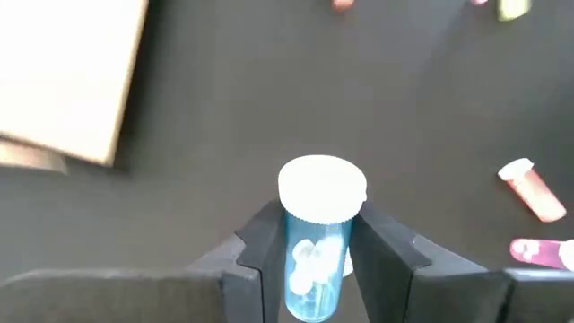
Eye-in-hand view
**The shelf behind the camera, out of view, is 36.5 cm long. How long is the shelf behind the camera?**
36.5 cm

**Which one is farther, camera-wise: pixel (378, 245) or pixel (210, 111)?**
pixel (210, 111)

**Guess how far pixel (143, 124) is from the lens. Measure in inches. Round it. Number only.**
12

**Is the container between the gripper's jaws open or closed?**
Closed

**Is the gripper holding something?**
Yes, it is.

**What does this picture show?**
A dark gripper holds a small translucent blue bottle with a white lid above a dark grey surface, with a few other small colourful items to the right and a pale, flat-sided object at the upper left.

**What's the range from the camera to the blue medicine bottle at (316, 235)? Measure in inches. Round it. Number only.**
3

